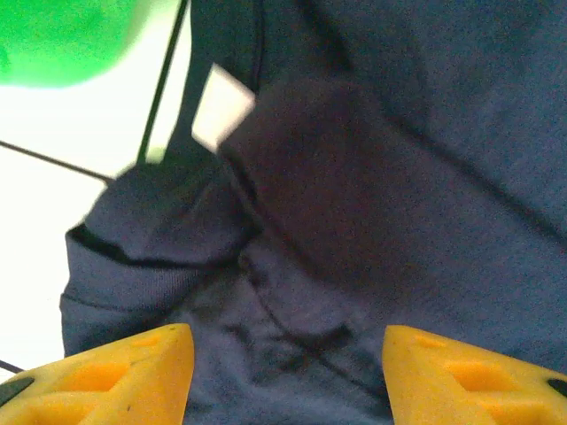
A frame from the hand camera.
Prompt: Panning which way, right or left, would carry the navy cloth near (386, 190) out of view before it ever reaches the centre?
Response: left

Prompt: Suppose the green basket near (56, 42) gets bumped rightward in the photo. Does that move it toward the centre?
Response: yes

Prompt: Of the left or right border of the picture, which does the green basket near (56, 42) sit away from?
Response: right

